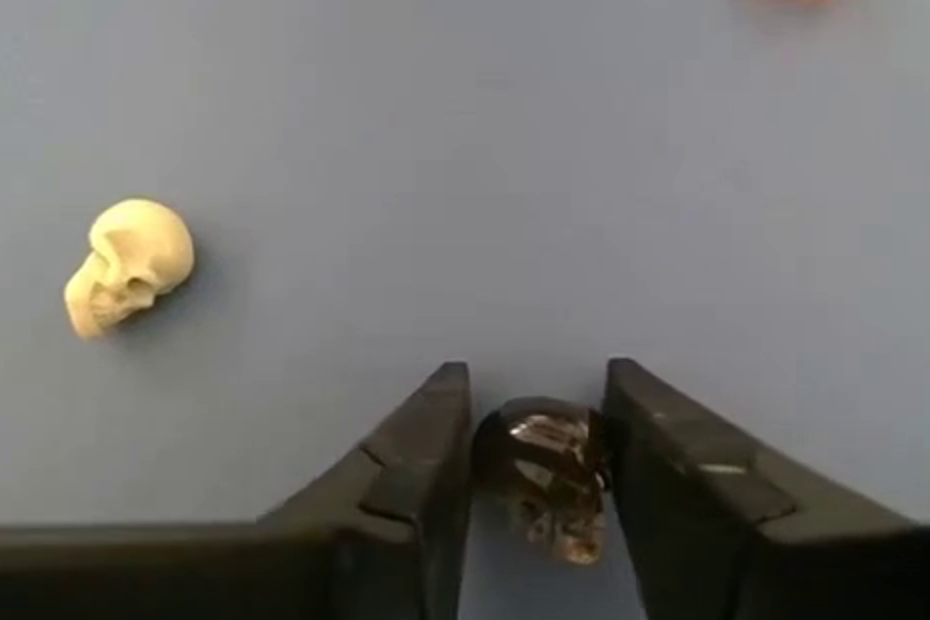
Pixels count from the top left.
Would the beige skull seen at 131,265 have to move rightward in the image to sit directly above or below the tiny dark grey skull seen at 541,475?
yes
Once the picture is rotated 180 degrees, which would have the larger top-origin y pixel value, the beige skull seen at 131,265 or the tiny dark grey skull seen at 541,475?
the beige skull
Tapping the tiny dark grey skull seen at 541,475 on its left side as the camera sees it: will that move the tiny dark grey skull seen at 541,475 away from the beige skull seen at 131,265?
yes
